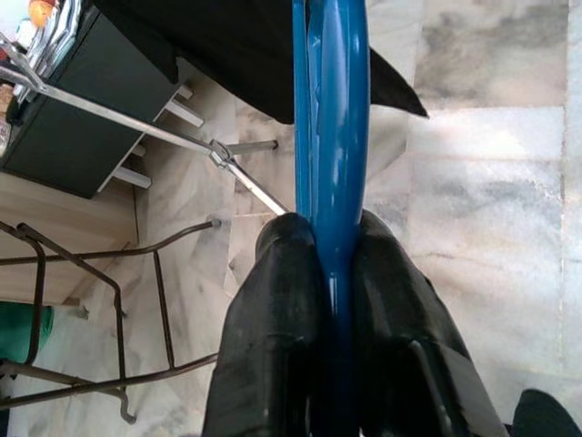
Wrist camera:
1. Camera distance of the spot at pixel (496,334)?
25.9 in
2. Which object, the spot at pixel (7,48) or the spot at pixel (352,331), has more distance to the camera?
The spot at pixel (7,48)
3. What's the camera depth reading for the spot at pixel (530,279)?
25.6 in
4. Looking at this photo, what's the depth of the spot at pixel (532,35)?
31.0 in
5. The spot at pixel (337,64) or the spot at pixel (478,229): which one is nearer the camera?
The spot at pixel (337,64)
